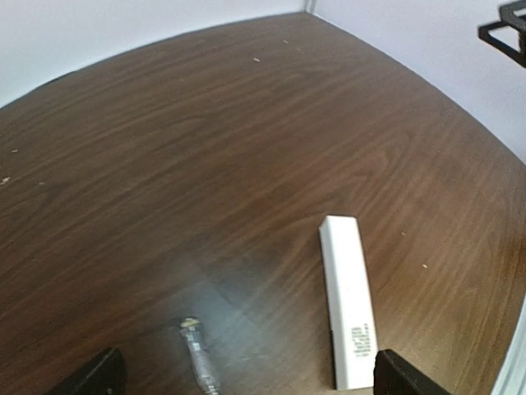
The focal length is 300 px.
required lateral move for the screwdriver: Left
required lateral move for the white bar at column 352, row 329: Right
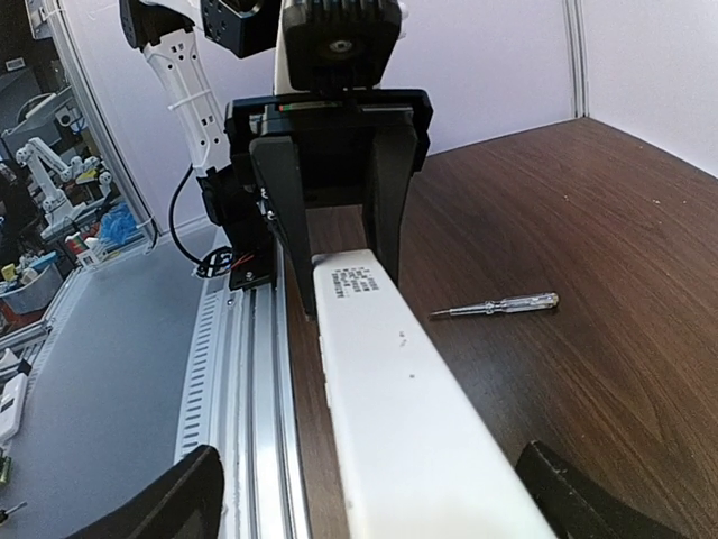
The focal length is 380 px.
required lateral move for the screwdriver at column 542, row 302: Right
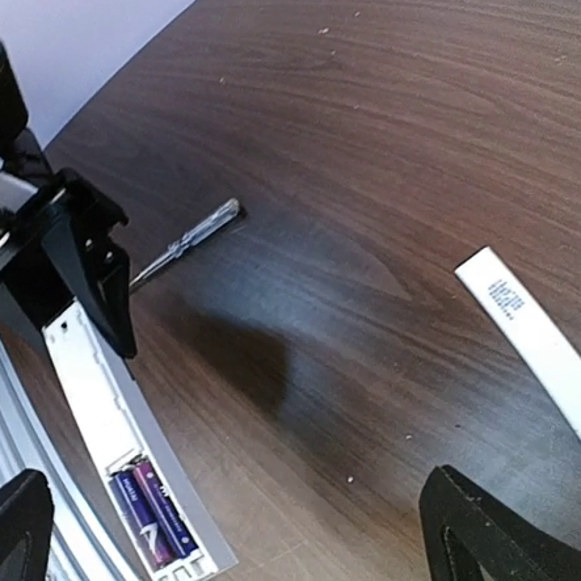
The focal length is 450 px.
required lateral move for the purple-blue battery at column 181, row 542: Left
